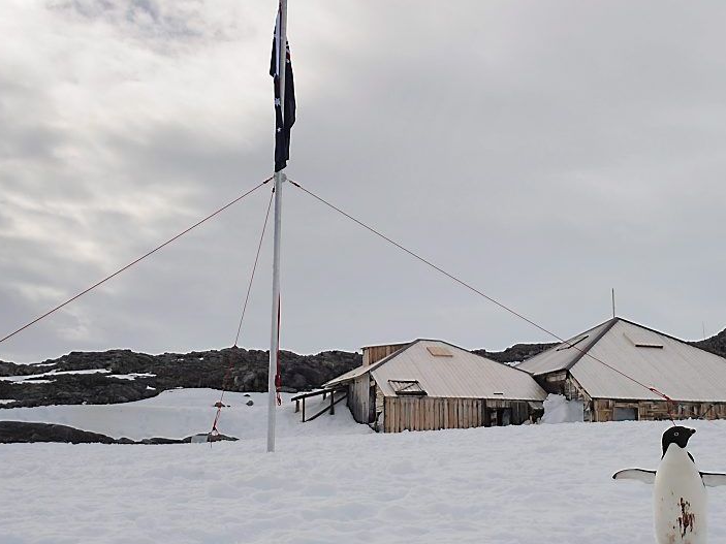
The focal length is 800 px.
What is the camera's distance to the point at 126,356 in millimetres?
79181

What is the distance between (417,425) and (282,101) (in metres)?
19.6

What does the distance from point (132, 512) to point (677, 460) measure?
26.6 feet

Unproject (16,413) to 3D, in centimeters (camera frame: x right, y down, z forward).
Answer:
(-1552, 635, 3697)

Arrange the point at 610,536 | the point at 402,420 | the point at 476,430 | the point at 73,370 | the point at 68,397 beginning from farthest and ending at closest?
the point at 73,370, the point at 68,397, the point at 402,420, the point at 476,430, the point at 610,536

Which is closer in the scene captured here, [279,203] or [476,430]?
[279,203]

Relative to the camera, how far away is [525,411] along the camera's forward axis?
125 feet

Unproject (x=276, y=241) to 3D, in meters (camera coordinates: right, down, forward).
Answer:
(-2.21, -0.79, 20.78)

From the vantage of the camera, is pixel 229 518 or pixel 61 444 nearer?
pixel 229 518

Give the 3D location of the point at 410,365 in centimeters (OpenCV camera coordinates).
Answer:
(235, 463, 3956)

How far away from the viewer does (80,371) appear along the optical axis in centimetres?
6475

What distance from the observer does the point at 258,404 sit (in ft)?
150

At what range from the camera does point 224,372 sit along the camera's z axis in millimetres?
62676

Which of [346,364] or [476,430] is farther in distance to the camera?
[346,364]

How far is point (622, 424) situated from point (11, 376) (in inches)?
1984

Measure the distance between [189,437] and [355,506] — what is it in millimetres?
24623

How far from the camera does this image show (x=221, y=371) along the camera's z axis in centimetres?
6386

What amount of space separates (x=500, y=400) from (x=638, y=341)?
8.28m

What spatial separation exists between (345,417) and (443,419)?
5.96 meters

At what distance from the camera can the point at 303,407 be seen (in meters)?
41.6

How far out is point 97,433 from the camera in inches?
1417

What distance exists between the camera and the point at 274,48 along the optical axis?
2113 cm

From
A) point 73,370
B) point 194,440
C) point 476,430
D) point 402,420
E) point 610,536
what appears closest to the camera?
point 610,536
